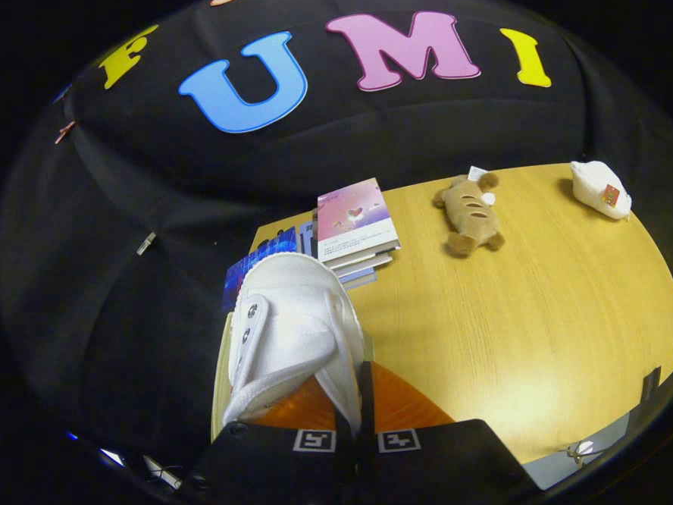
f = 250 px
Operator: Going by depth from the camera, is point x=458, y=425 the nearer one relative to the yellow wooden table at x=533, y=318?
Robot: yes
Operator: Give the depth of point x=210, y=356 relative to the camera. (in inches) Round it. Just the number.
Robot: 32
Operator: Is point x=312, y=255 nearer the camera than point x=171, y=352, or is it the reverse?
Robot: point x=312, y=255
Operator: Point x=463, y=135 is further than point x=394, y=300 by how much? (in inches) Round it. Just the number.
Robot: 5
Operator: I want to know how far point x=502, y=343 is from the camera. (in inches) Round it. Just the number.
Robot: 12
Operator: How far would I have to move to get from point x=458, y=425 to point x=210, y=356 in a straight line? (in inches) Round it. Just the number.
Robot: 40
